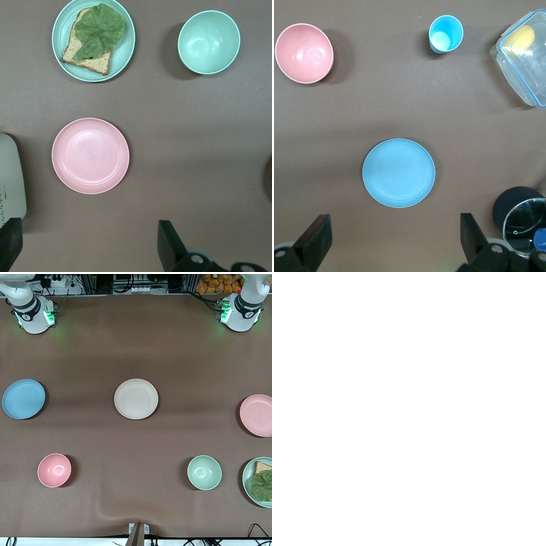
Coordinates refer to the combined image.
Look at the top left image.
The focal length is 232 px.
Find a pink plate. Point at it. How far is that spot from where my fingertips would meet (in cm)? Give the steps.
Where the fingertips would meet: pixel (90, 232), depth ~ 16.4 cm
Pink plate: pixel (90, 155), depth ~ 60.6 cm
Ahead = object depth - fingertip depth = 60.6 - 16.4 = 44.2 cm
Right of the fingertips ~ -2.7 cm
Down from the fingertips ~ -3.5 cm
Distance = sqrt(ahead**2 + right**2 + down**2) = sqrt(44.2**2 + (-2.7)**2 + (-3.5)**2) = 44.4 cm
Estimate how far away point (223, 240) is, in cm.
62.0
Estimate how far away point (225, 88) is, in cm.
56.3
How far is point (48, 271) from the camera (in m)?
0.663
